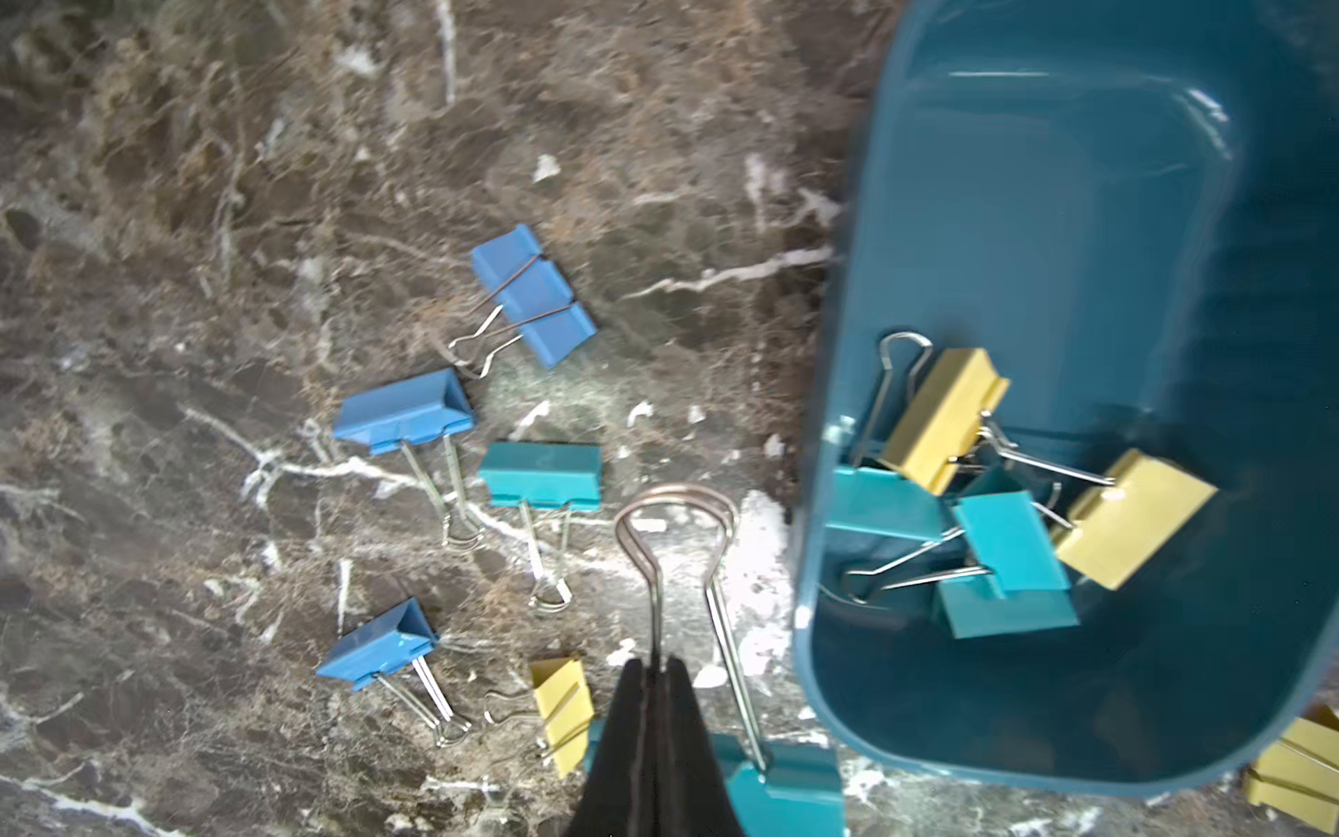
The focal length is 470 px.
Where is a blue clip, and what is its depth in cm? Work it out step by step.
Position in the image: (415, 411)
Edges: (391, 384), (408, 442)
Span in the image = √((408 - 391)² + (442 - 384)²) = 60 px
True span ≈ 2.5 cm
Distance from the camera = focal length × true span / span in the image = 470 × 2.5 / 60 = 19.6 cm
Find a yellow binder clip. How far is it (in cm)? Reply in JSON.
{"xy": [1127, 515], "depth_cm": 17.9}
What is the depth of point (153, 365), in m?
0.219
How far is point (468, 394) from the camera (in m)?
0.212
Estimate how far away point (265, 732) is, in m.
0.262
